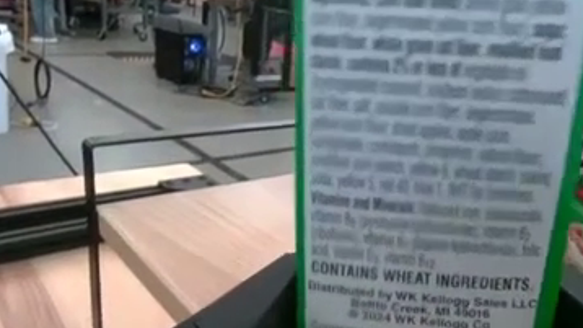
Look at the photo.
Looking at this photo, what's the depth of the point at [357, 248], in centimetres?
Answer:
8.0 centimetres
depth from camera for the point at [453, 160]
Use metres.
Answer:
0.072 metres
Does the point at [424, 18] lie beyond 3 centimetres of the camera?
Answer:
yes
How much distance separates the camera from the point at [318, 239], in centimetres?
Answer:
8.2 centimetres
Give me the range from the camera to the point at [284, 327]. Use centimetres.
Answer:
8.6 centimetres
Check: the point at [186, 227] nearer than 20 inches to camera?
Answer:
yes
